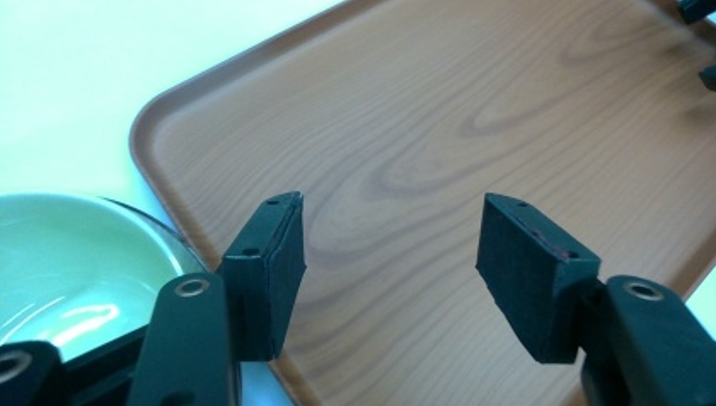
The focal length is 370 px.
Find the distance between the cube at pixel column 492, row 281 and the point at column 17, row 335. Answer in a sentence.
I don't see any cube in this image.

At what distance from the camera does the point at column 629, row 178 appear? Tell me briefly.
22.9 centimetres or so.

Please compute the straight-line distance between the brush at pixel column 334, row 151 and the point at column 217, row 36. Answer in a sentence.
I can't find the brush in this picture.

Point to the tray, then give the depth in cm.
column 471, row 127, 23.3 centimetres

